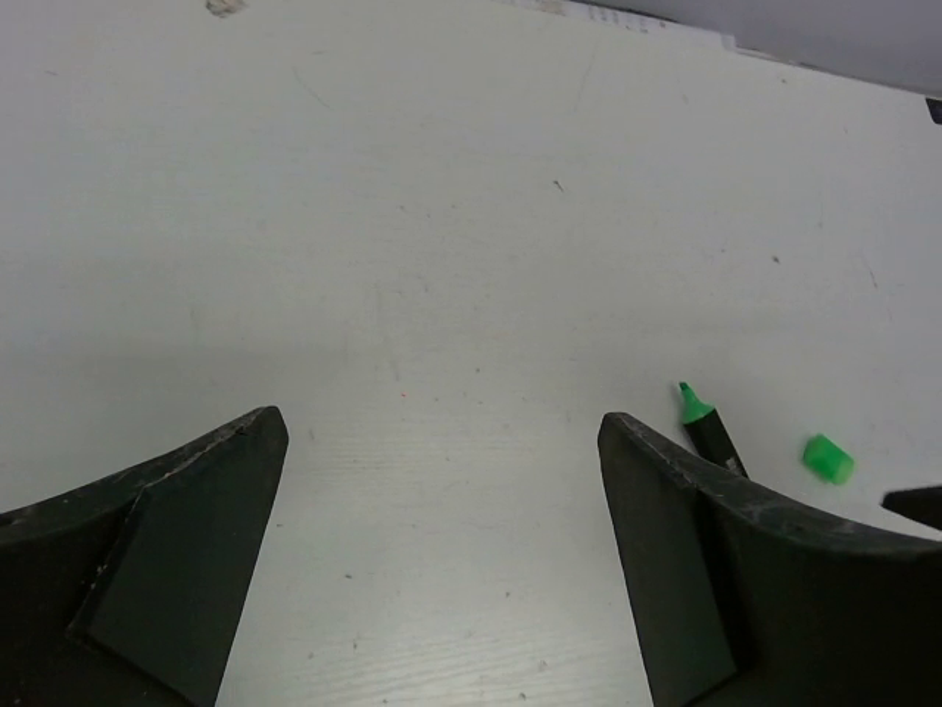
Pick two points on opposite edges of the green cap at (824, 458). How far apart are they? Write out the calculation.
True span ≈ 3.8 cm
Opposite edges: (806, 443), (848, 478)
Span in the image = √((848 − 806)² + (478 − 443)²) = 55 px
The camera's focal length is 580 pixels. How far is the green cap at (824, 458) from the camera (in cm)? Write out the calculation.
Depth = focal length × true span ÷ span in the image = 580 × 3.8 ÷ 55 = 40.1 cm
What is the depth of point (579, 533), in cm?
36.7
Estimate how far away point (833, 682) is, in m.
0.06
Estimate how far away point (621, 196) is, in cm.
45.5
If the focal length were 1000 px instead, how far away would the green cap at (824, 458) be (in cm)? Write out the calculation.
Depth = focal length × true span ÷ span in the image = 1000 × 3.8 ÷ 55 = 69.1 cm
